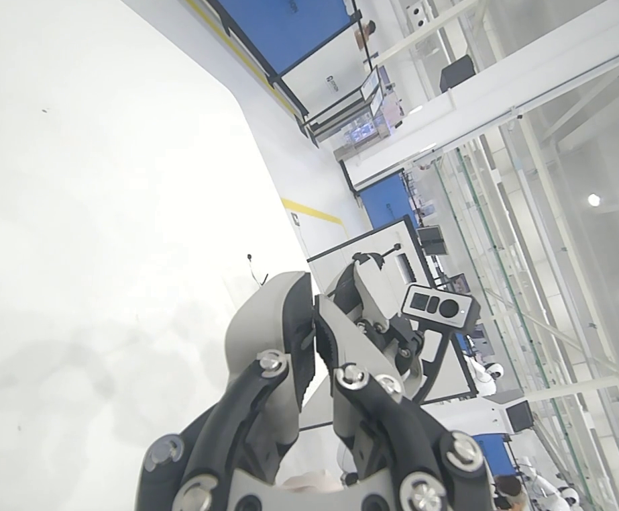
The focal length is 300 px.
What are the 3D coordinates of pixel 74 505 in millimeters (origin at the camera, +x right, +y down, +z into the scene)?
(-133, 142, 156)

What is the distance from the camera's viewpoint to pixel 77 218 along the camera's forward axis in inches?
9.12

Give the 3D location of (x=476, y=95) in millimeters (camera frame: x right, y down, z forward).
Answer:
(1532, -1426, 2893)

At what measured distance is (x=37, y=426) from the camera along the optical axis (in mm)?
159

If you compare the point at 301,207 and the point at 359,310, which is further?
the point at 301,207

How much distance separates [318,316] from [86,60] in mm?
355

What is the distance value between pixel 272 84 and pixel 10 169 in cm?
270.1

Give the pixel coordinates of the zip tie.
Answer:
[254,270]

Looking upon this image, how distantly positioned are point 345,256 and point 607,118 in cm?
354.8

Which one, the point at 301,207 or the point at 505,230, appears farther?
the point at 505,230

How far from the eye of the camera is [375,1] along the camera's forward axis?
165.98 inches

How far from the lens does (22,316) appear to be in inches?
6.90

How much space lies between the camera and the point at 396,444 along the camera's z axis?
0.07m

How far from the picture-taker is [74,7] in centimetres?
32.0

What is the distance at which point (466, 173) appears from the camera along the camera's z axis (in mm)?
4041

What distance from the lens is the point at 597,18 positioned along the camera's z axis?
8.037 ft

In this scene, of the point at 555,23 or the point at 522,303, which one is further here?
the point at 522,303

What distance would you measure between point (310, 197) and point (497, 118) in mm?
1896
